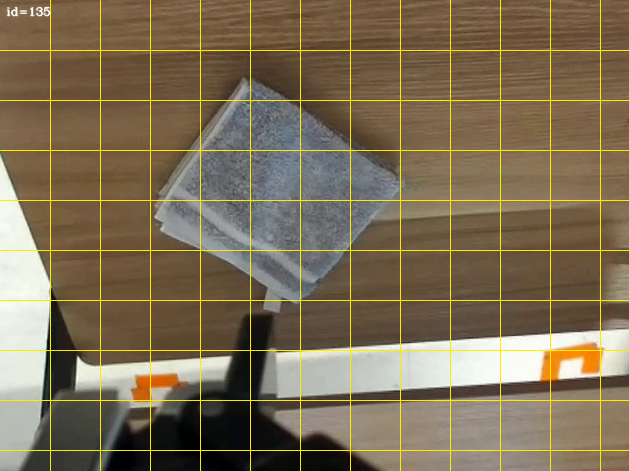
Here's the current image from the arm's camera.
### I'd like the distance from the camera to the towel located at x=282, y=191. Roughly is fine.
Estimated at 59 cm.

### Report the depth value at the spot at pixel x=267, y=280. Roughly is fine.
Around 61 cm.

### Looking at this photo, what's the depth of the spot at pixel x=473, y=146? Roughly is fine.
It's 59 cm away.

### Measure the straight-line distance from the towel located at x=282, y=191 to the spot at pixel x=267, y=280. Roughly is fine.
Straight line: 8 cm.

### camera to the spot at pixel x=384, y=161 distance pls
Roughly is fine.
Roughly 60 cm from the viewpoint.

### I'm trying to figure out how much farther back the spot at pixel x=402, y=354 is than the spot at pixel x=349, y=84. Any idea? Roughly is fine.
It's 100 cm farther away.

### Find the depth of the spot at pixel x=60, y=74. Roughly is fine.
Around 58 cm.

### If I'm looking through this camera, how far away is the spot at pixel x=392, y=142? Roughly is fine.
The camera is 59 cm from the spot at pixel x=392, y=142.

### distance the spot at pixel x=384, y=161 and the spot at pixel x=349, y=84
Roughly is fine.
Approximately 8 cm.

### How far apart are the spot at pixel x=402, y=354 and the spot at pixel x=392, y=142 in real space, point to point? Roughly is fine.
My estimate is 105 cm.

